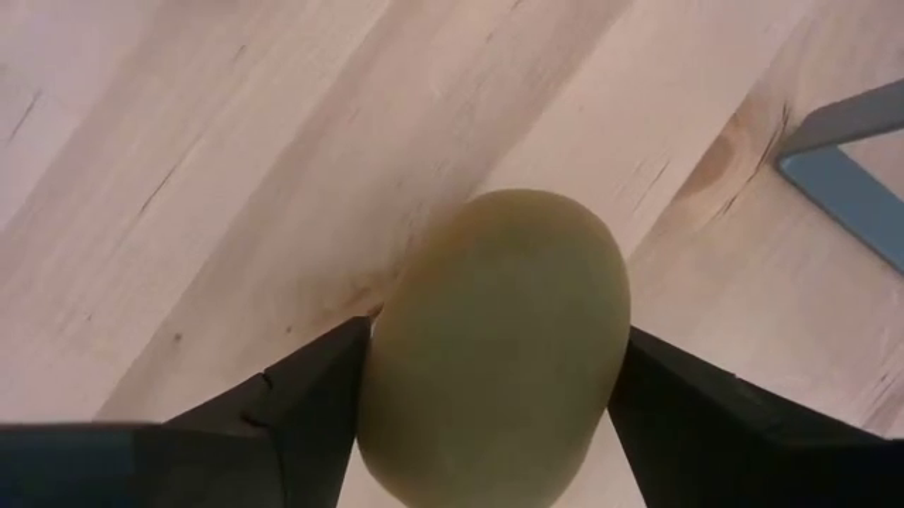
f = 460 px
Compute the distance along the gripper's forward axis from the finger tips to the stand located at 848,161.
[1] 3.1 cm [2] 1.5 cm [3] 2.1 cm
1
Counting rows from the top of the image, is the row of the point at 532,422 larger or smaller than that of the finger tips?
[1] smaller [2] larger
2
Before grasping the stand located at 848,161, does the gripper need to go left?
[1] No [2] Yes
1
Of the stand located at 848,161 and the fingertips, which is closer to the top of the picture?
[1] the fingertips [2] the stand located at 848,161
2
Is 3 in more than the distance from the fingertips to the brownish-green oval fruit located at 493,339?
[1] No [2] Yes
2
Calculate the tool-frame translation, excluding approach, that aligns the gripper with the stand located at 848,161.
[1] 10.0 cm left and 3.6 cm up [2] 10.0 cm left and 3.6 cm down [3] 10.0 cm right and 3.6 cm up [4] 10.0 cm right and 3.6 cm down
3
